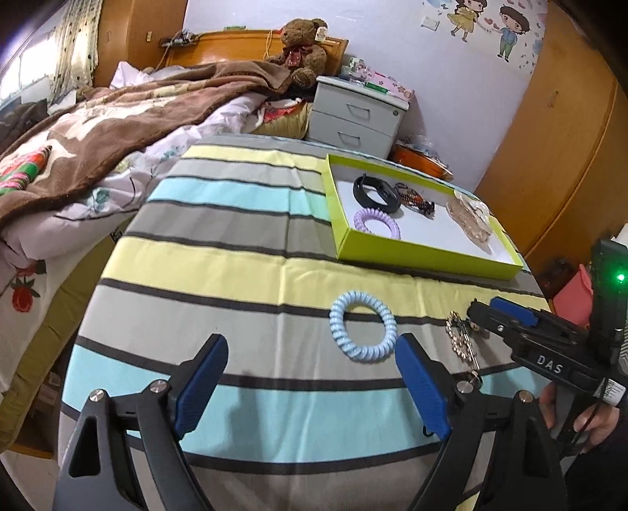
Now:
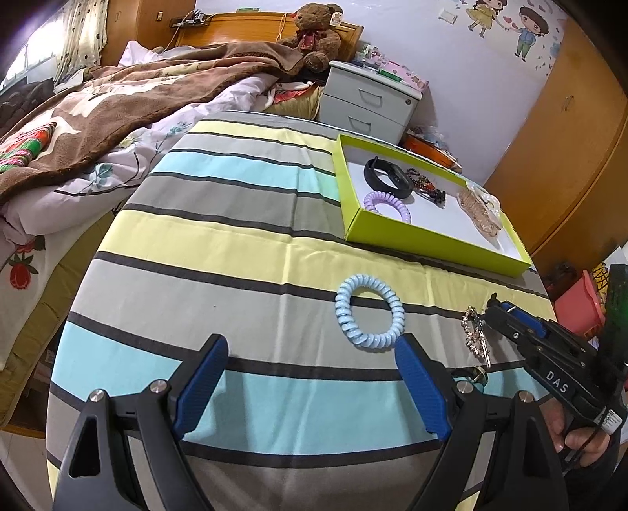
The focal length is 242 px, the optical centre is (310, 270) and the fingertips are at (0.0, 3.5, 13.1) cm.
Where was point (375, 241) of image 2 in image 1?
[365, 257]
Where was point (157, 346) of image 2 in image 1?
[165, 366]
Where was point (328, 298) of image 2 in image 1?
[323, 315]
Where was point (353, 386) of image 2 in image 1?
[350, 396]
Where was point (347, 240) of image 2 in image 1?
[339, 259]
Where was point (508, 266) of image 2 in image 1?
[500, 270]
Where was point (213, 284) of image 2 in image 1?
[214, 307]
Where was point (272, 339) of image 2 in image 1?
[272, 355]
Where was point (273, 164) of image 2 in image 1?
[265, 187]
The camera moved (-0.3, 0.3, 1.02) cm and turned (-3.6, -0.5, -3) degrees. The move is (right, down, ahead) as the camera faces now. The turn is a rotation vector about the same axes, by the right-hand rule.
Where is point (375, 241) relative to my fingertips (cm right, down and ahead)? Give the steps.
Same point in image 1: (365, 257)
Lens distortion: small
Corrected for the turn = (365, 257) rotated by (3.6, 0.5, 3) degrees = (369, 245)
Shift in x = 369 - 375 = -6 px, too small to triangulate
Estimated depth ≈ 19.1 cm
Right of the camera ≈ 5.3 cm
Down from the camera ≈ -2.4 cm
From the fingertips = (right, down, depth) - fingertips = (5.3, -2.4, 19.1) - (0.0, 3.5, 13.1) = (5.3, -5.9, 6.0) cm
Between the fingers? no
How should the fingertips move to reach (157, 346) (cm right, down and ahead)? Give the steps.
Same point in image 1: (165, 366)
Lens distortion: too large to triangulate
Estimated depth ≈ 11.2 cm
Right of the camera ≈ -8.6 cm
Down from the camera ≈ 4.3 cm
From the fingertips = (right, down, depth) - fingertips = (-8.6, 4.3, 11.2) - (0.0, 3.5, 13.1) = (-8.6, 0.8, -1.9) cm
Between the fingers? no
